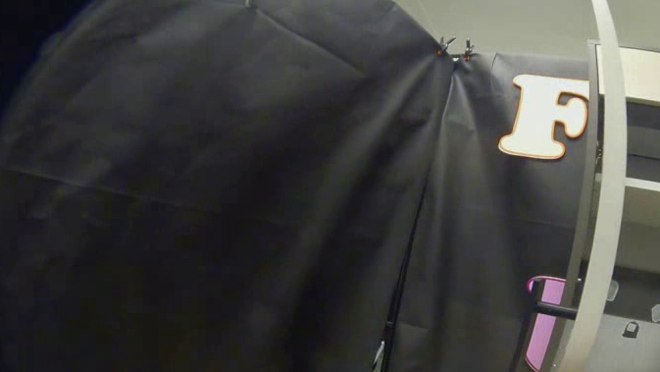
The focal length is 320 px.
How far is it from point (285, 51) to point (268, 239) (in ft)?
1.145

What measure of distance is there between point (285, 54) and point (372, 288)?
57.2 cm

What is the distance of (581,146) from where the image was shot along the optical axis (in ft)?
1.816

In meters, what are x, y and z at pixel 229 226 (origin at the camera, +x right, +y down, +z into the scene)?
(-0.157, 0.061, 0.467)

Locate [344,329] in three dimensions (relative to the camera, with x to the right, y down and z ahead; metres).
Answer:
(0.016, 0.356, 0.633)

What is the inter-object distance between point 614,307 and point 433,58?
867 mm

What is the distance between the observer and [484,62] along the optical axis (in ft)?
2.807

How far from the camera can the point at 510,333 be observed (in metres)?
0.540

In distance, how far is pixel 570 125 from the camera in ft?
1.932

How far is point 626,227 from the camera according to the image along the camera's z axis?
0.419 meters

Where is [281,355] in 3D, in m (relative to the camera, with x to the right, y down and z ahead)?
(-0.119, 0.357, 0.527)

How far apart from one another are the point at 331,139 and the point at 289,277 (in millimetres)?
291

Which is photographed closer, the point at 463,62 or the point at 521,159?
the point at 521,159

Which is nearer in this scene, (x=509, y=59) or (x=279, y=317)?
(x=279, y=317)

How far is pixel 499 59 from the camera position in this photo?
0.822 meters

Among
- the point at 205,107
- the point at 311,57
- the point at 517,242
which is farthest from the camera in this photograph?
the point at 517,242

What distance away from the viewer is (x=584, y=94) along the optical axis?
0.579 m

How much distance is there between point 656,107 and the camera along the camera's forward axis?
273 millimetres

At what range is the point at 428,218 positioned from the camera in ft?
2.514

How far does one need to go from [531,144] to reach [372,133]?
39.3 cm

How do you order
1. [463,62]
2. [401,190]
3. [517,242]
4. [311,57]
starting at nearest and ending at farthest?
[311,57] → [517,242] → [401,190] → [463,62]

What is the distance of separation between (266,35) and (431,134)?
0.542 meters

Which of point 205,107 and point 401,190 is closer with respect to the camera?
point 205,107
